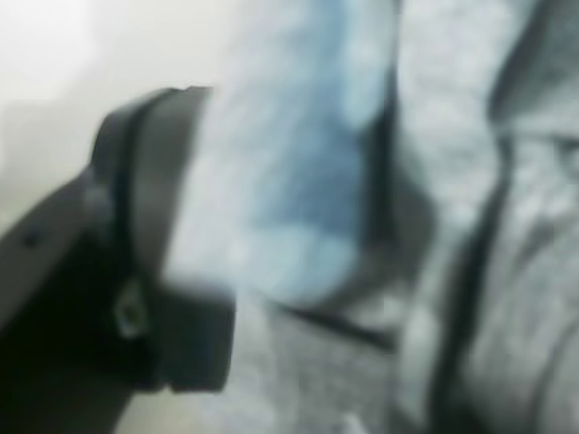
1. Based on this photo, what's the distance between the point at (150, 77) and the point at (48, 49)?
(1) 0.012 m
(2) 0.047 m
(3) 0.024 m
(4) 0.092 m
3
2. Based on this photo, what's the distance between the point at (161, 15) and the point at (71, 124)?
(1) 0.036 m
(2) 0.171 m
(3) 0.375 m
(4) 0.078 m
1
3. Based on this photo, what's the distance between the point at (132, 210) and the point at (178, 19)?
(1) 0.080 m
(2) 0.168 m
1
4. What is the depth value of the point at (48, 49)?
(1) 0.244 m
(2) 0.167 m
2
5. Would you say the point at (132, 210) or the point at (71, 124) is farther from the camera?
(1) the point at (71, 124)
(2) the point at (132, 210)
1
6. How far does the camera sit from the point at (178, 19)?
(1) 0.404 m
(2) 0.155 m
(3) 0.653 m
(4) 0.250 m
2
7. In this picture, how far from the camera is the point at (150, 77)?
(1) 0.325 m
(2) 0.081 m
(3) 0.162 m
3
